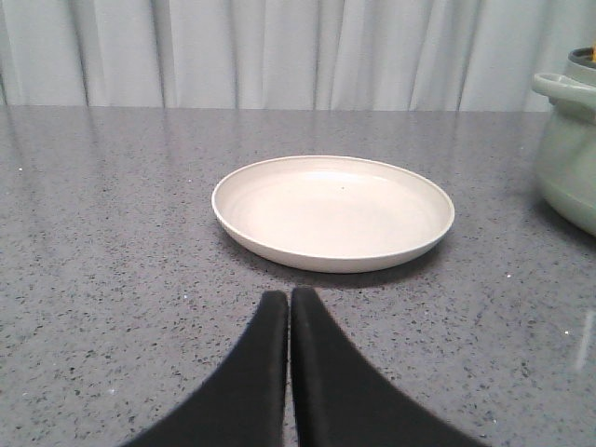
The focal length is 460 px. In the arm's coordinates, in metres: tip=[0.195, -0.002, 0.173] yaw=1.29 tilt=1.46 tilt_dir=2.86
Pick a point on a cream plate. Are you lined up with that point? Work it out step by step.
Cream plate: pixel (319, 213)
Spot straight below the gripper: below the image
Error right in the image ≈ 0.034 m
Error up in the image ≈ 0.258 m
Image right, in the arm's axes = (cos(yaw), sin(yaw)) = (cos(1.29), sin(1.29)) = (0.277, 0.961)
Image up, in the arm's axes = (-sin(yaw), cos(yaw)) = (-0.961, 0.277)
Move = error right × image right + error up × image up = 0.034 × (0.277, 0.961) + 0.258 × (-0.961, 0.277) = (-0.239, 0.104) m
Target = tip + move = (0.195, -0.002) + (-0.239, 0.104) = (-0.044, 0.102) m
Length of the move = √((-0.239)² + 0.104²) = 0.261 m
Lined up (within 0.02 m)? 0.261 ≥ 0.02, so no
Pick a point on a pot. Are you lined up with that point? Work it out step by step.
Pot: pixel (565, 160)
Spot straight below the gripper: below the image
Error right in the image ≈ 0.224 m
Error up in the image ≈ 0.246 m
Image right, in the arm's axes = (cos(yaw), sin(yaw)) = (cos(1.29), sin(1.29)) = (0.277, 0.961)
Image up, in the arm's axes = (-sin(yaw), cos(yaw)) = (-0.961, 0.277)
Move = error right × image right + error up × image up = 0.224 × (0.277, 0.961) + 0.246 × (-0.961, 0.277) = (-0.174, 0.283) m
Target = tip + move = (0.195, -0.002) + (-0.174, 0.283) = (0.021, 0.281) m
Length of the move = √((-0.174)² + 0.283²) = 0.332 m
Lined up (within 0.02 m)? 0.332 ≥ 0.02, so no
